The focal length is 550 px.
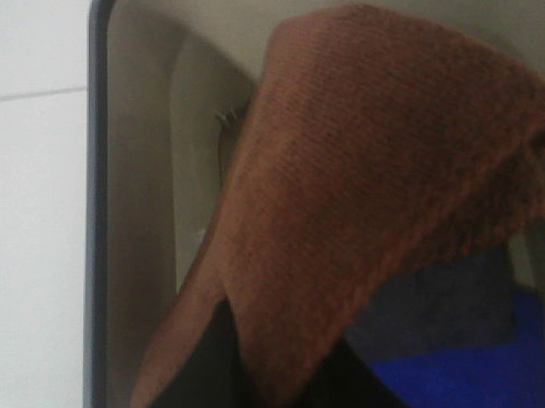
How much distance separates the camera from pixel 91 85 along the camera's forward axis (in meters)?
0.24

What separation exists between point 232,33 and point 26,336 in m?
0.28

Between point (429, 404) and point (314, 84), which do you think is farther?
point (429, 404)

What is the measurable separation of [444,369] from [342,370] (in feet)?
0.97

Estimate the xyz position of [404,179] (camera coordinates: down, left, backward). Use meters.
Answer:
(-0.004, -0.022, -0.093)

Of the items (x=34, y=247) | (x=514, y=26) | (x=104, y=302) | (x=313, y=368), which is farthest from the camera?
(x=34, y=247)

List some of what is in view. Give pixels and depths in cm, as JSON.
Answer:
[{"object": "folded brown towel", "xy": [383, 171], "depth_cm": 9.5}, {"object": "blue cloth", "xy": [461, 383], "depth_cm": 35.5}]

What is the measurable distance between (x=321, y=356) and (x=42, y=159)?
428 mm

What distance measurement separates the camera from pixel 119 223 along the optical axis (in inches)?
9.25

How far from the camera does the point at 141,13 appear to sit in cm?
27.8

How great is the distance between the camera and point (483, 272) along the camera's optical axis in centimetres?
36.1

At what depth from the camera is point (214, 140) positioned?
0.42 metres

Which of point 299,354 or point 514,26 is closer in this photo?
point 299,354

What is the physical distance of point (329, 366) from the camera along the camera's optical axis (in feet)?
0.29

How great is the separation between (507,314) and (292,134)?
11.97 inches

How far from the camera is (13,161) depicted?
46.6cm

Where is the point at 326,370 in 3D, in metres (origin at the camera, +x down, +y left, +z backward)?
(0.026, -0.008, -0.087)

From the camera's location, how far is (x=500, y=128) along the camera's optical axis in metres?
0.09
